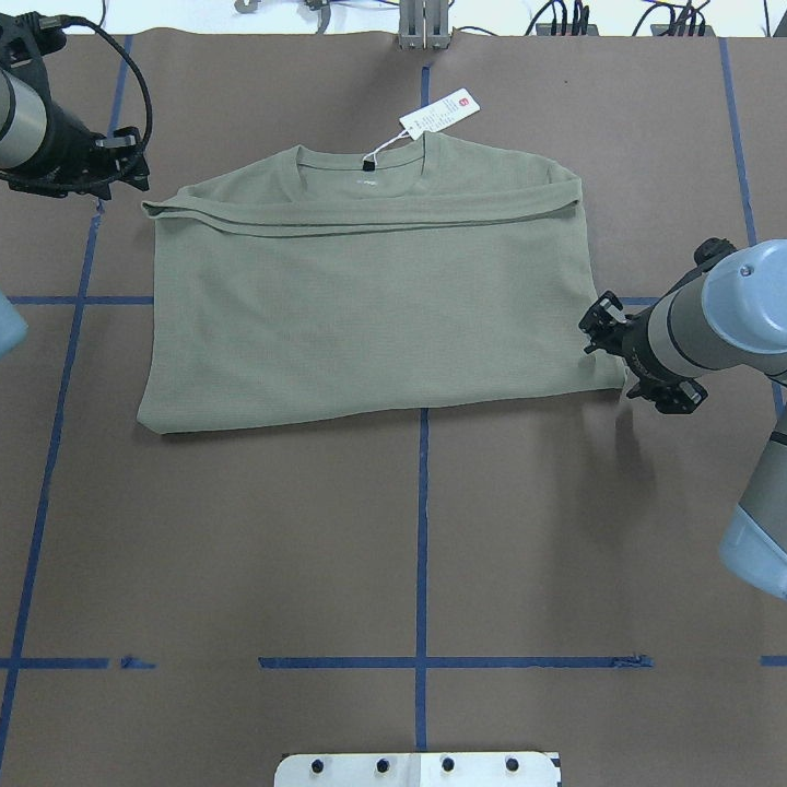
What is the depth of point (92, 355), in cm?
86.8
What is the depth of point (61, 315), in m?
0.89
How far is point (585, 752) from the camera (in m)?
0.73
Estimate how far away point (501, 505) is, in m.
0.81
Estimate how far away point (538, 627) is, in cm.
76.6
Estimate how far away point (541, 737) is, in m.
0.73
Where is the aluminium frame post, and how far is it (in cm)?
(422, 24), 99.1 cm
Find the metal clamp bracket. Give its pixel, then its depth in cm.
(322, 8), 119.2 cm
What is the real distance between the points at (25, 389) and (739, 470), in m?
0.79
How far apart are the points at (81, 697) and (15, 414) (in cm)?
31.6
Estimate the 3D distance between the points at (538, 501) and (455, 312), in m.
0.24
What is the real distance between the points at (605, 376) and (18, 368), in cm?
65.6
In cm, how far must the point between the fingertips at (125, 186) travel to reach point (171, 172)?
15.3
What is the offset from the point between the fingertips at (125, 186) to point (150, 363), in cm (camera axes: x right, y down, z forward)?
1.0, 18.7, 4.3
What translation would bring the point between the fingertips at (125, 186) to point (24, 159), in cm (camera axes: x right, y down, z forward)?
-0.3, 2.9, -19.2
